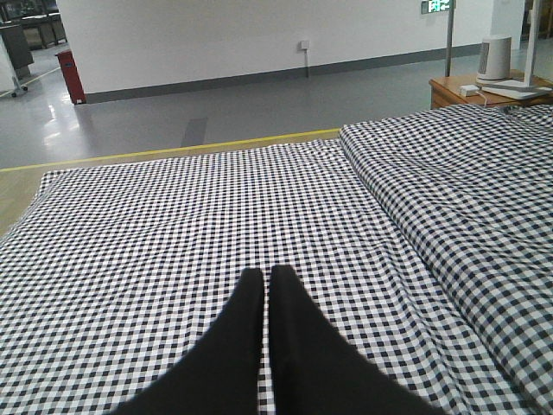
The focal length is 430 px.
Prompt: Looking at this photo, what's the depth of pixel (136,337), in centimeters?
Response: Roughly 72.8 cm.

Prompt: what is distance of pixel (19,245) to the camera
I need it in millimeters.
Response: Looks like 1075 mm.

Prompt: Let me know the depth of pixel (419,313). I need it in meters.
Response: It's about 0.696 m away.

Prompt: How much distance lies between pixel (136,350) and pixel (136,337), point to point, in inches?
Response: Straight line: 1.2 in.

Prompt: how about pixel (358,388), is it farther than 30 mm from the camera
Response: yep

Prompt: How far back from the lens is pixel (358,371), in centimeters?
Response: Pixel (358,371) sits about 7.1 cm away.

